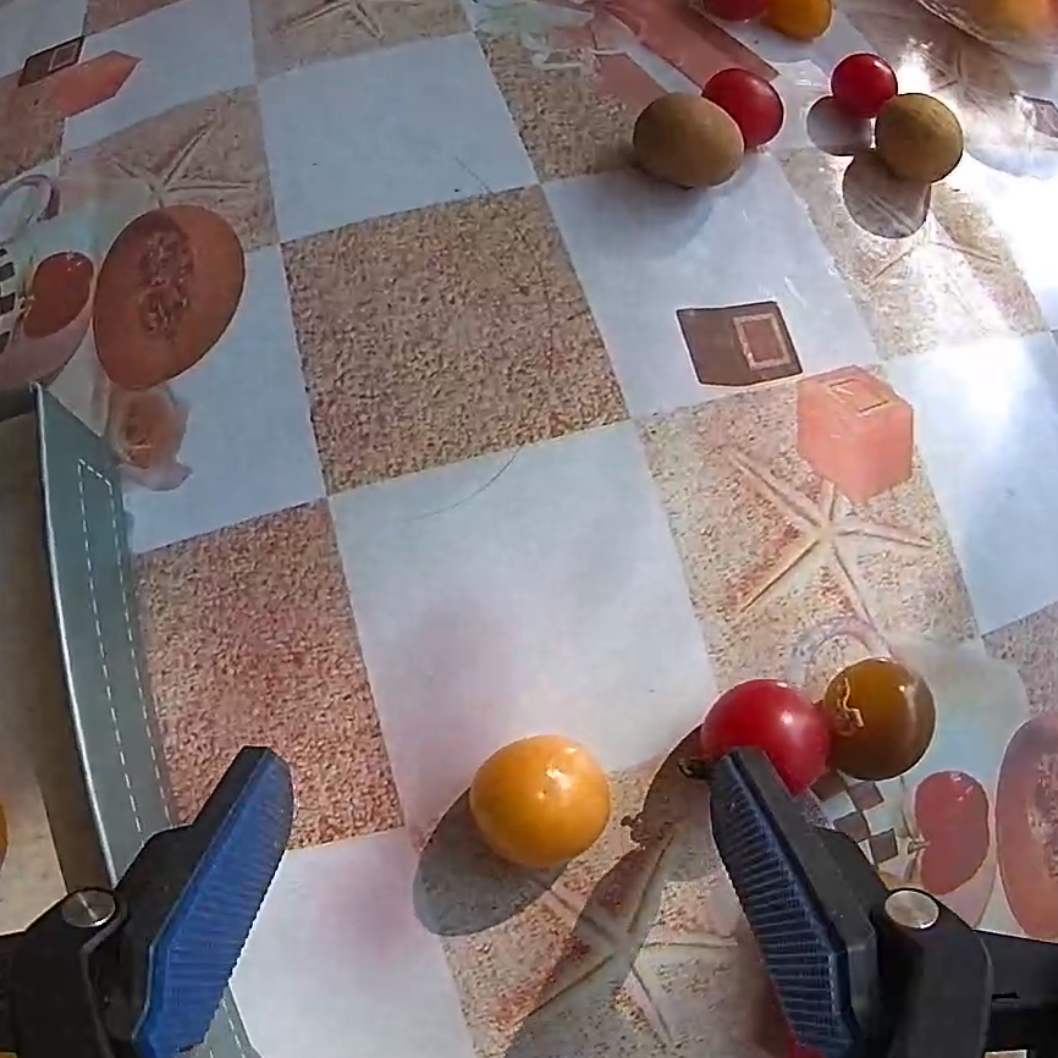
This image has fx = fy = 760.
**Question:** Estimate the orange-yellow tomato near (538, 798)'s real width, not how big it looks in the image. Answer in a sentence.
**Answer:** The true width of the orange-yellow tomato near (538, 798) is 2.3 cm.

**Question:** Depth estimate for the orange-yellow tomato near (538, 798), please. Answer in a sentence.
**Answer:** Along the camera's viewing axis, the orange-yellow tomato near (538, 798) is 11.6 cm out.

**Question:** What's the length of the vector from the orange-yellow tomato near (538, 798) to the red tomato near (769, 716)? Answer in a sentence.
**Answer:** A string stretched from the orange-yellow tomato near (538, 798) to the red tomato near (769, 716) would measure 4.2 cm.

